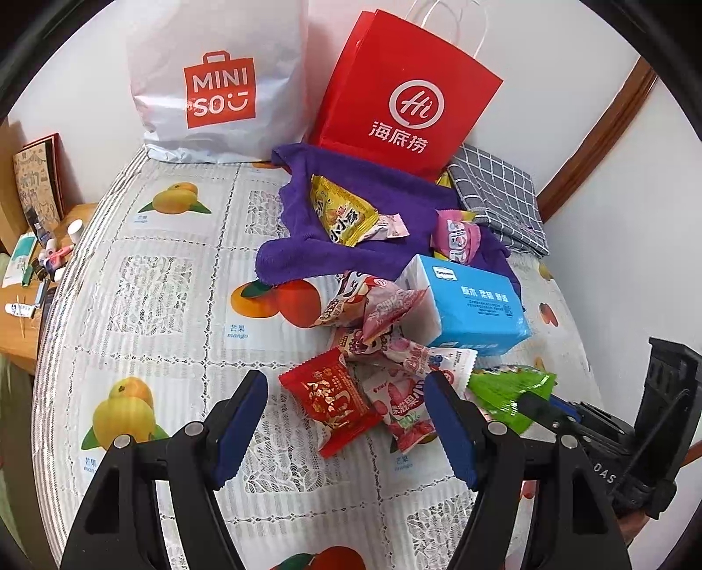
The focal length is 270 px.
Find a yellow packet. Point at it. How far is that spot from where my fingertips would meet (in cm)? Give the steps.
Where the fingertips would meet: at (345, 374), depth ≈ 13.1 cm
Yellow packet: at (347, 216), depth ≈ 27.6 cm
Forward = object depth - fingertip depth = 27.6 - 13.1 = 14.5 cm
Right of the fingertips ≈ 0.1 cm
Down from the fingertips ≈ -12.8 cm
Straight-line distance = √(forward² + right² + down²) = √(14.5² + 0.1² + (-12.8)²) = 19.3 cm
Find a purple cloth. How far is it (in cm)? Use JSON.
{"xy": [306, 254], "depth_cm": 24.0}
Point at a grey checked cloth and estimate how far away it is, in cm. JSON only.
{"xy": [493, 189], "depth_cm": 49.2}
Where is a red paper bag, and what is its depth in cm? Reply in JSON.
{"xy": [403, 99], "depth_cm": 29.7}
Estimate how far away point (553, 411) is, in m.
0.14
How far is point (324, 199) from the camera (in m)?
0.27
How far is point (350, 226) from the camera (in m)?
0.28
